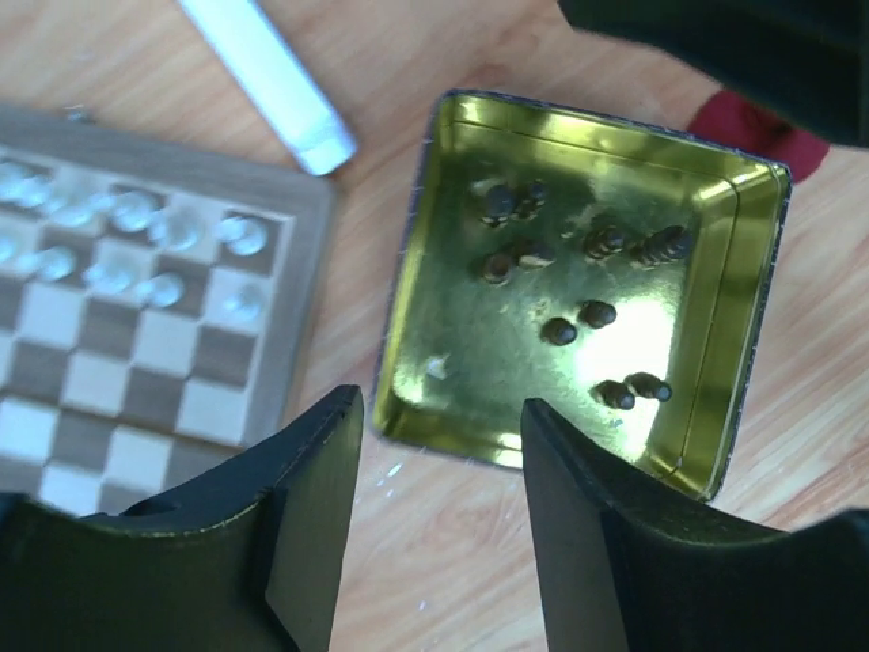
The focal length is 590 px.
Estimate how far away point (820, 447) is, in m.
0.328
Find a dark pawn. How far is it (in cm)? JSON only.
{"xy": [649, 387], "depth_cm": 30.4}
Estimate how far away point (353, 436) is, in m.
0.139
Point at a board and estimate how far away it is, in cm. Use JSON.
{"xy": [90, 261], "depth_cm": 30.0}
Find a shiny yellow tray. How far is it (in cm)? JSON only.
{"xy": [629, 177], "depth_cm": 31.9}
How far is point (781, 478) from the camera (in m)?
0.328
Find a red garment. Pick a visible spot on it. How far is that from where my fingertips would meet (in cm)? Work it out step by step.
Where the fingertips would meet: pixel (439, 405), depth ≈ 14.9 cm
Red garment: pixel (733, 122), depth ≈ 31.6 cm
Ahead = object depth - fingertip depth = 31.6 - 14.9 = 16.7 cm
Right of the fingertips ≈ 15.9 cm
Down from the fingertips ≈ -13.2 cm
Total distance = √(ahead² + right² + down²) = √(16.7² + 15.9² + (-13.2)²) = 26.6 cm
